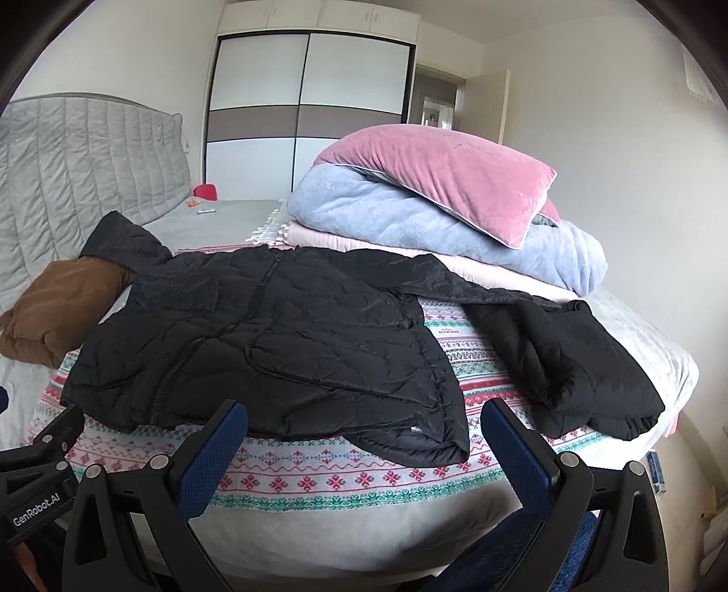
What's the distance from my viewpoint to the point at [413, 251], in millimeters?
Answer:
717 millimeters.
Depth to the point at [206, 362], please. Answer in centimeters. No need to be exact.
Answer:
22 centimeters.
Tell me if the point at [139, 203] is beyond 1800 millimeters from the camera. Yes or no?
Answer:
No.
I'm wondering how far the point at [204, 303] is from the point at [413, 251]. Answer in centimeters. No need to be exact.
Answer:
52 centimeters.
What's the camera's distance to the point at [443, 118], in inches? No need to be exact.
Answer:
108 inches.
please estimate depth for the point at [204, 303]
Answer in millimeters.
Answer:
444 millimeters.
